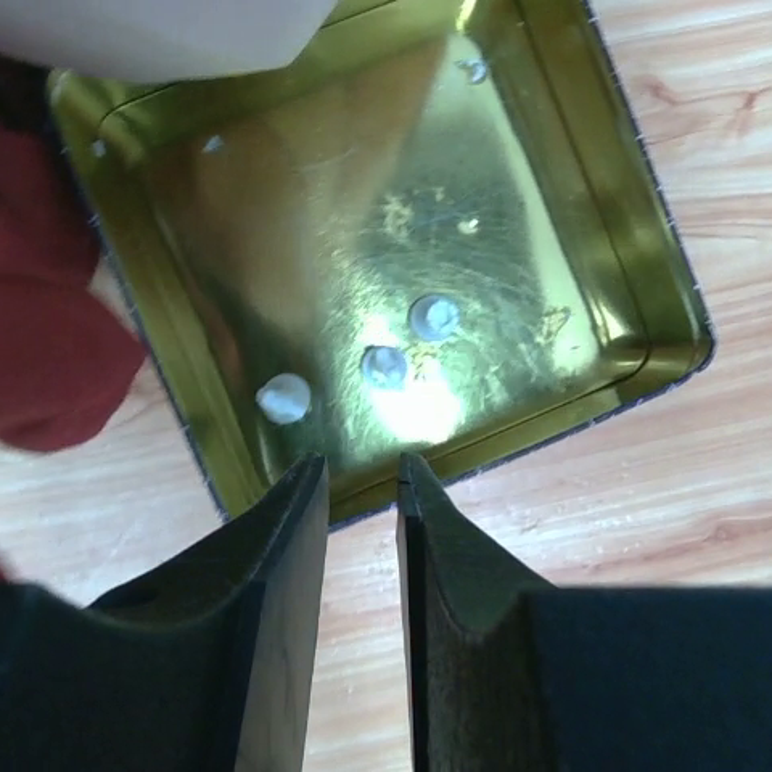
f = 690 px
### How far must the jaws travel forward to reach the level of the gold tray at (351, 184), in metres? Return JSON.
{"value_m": 0.147}

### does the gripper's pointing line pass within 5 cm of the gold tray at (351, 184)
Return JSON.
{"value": true}

